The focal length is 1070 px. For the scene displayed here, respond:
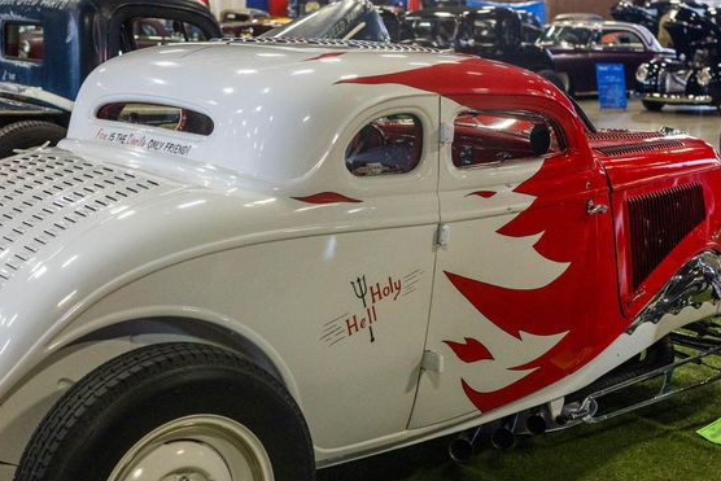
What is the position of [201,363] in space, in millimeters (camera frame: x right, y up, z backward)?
(-396, -308, -2646)

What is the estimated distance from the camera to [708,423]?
4.61 m

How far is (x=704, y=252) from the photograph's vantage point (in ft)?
15.2

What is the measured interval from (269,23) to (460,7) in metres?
3.95

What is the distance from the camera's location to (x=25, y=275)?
2.76 metres

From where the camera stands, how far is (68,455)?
244 centimetres

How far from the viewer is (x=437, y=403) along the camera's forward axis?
3.51m

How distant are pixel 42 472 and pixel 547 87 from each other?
2292 mm

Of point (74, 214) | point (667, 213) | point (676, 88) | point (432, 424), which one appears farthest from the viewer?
point (676, 88)

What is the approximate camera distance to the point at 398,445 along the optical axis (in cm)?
348

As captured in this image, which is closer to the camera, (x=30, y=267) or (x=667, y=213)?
(x=30, y=267)

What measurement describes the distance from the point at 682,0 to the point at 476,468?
703 inches

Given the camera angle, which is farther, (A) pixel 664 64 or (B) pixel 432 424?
(A) pixel 664 64

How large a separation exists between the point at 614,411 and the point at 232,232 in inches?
85.0

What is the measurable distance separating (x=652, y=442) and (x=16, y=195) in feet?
8.87

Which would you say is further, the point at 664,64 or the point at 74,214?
the point at 664,64

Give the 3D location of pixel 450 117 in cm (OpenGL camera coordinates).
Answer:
(29, 40, -348)

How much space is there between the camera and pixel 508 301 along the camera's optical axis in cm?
364

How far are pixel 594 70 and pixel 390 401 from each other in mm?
17111

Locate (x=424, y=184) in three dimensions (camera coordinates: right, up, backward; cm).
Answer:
(20, 18, -338)

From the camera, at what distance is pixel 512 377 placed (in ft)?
12.3

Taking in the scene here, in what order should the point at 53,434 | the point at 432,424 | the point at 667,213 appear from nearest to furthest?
1. the point at 53,434
2. the point at 432,424
3. the point at 667,213

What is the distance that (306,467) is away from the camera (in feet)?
9.45
